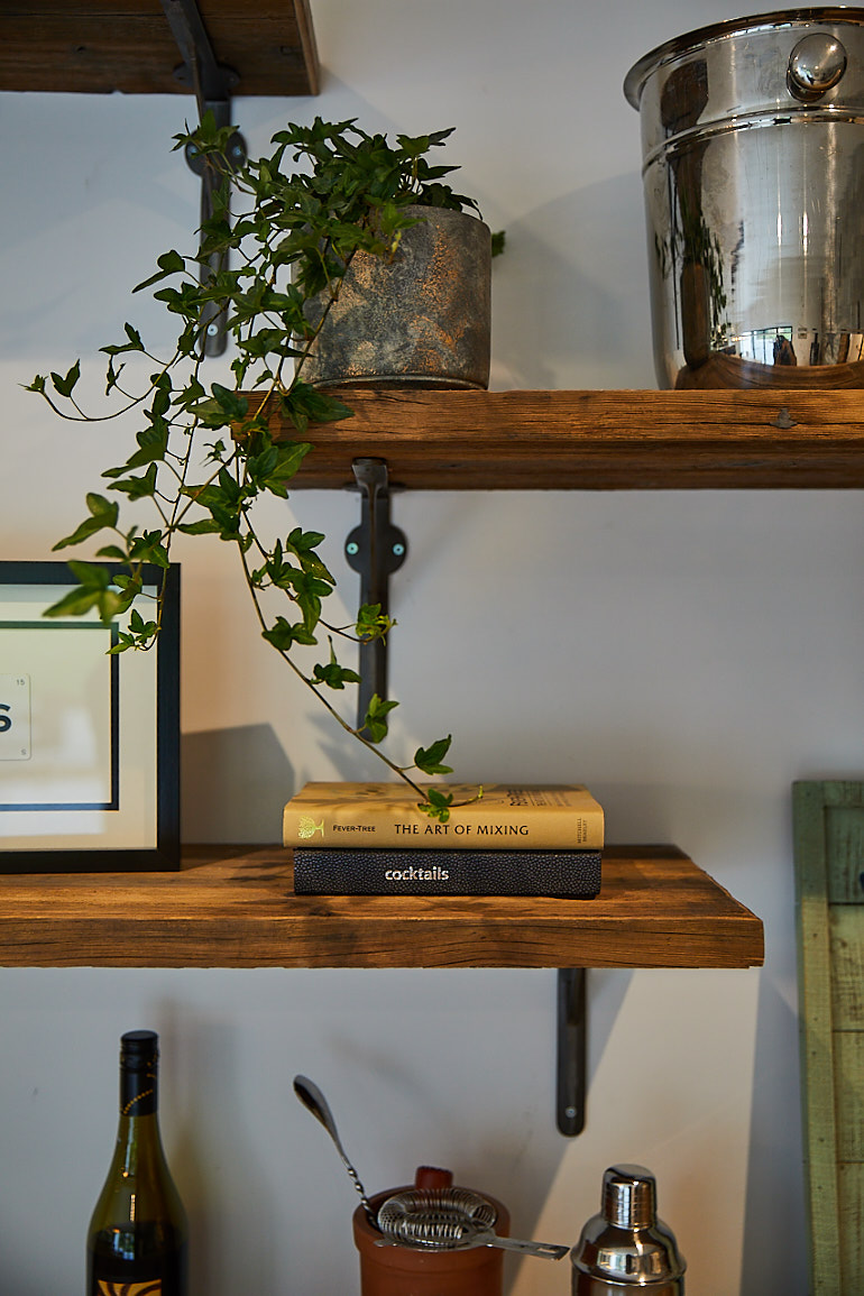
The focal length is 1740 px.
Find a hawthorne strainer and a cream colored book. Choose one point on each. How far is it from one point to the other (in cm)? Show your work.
Hawthorne strainer: pixel (449, 1222), depth: about 118.5 cm
Cream colored book: pixel (461, 827), depth: about 112.5 cm
Offset in the image plane: about 27.6 cm
Depth offset = 118.5 - 112.5 = 6.0 cm
Total distance = sqrt(offset in the image plane^2 + depth offset^2) = sqrt(27.6^2 + 6.0^2) = 28.2 cm
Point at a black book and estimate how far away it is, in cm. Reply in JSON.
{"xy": [444, 872], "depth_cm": 112.9}
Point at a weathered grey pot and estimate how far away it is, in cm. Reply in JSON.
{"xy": [413, 311], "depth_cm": 113.2}
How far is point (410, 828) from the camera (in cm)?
112.4
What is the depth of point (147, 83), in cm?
133.1
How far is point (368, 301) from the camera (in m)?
1.131
